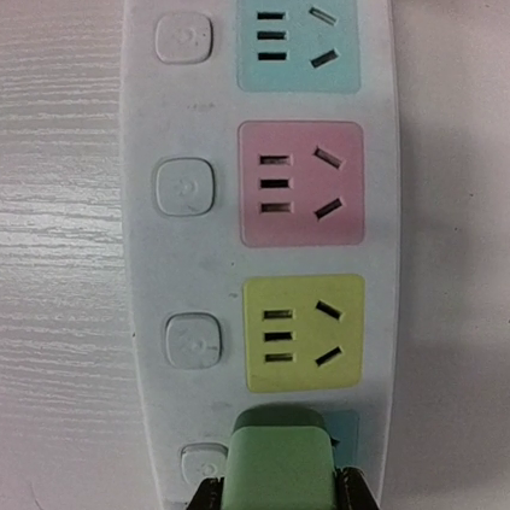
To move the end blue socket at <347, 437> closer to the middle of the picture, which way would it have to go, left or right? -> Left
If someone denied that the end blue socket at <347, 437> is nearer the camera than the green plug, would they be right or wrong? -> Right
